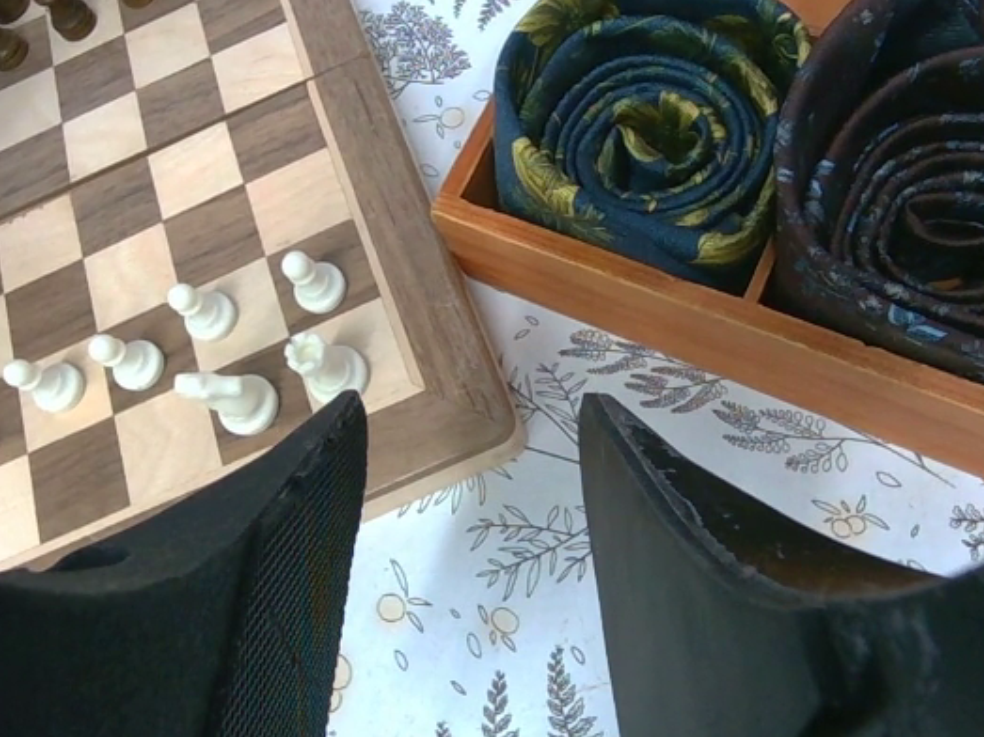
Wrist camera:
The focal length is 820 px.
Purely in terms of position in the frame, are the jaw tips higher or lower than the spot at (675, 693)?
Higher
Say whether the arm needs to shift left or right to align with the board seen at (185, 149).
left
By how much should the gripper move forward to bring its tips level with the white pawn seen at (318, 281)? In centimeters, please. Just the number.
8.0
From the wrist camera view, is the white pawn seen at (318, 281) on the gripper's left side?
Yep
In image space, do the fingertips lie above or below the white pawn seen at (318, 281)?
Below
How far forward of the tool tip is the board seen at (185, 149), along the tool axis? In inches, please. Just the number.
5.6
